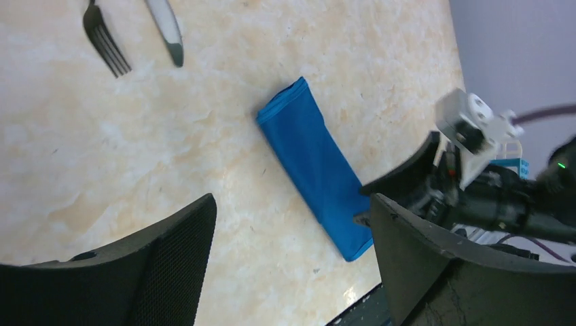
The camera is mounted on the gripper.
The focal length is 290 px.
### The dark fork: nearer than 120 millimetres to the end effector's fingertips? Yes or no?
no

### Is the knife blade beyond where the jaws end up after a 90 millimetres advance along their pointing direction? Yes or no?
yes

### State the lateral offset of the blue napkin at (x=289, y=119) with respect to the gripper tips. Report lengths in mm.
5 millimetres to the left

### Determine if the end effector, advanced 300 millimetres along its pointing direction, would still be short of the blue napkin. Yes or no?
no

